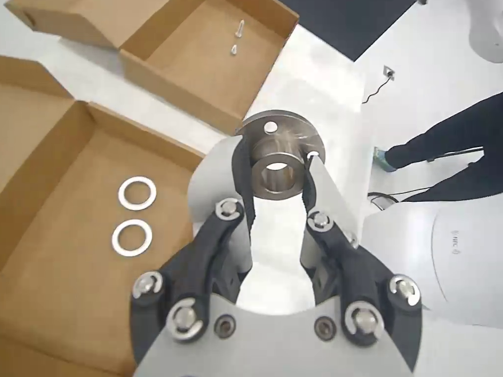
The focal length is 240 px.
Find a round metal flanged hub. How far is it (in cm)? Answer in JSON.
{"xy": [281, 140], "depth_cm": 11.6}
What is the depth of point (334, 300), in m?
0.07
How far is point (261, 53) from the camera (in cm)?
53.3
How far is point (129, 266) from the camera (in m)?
0.32
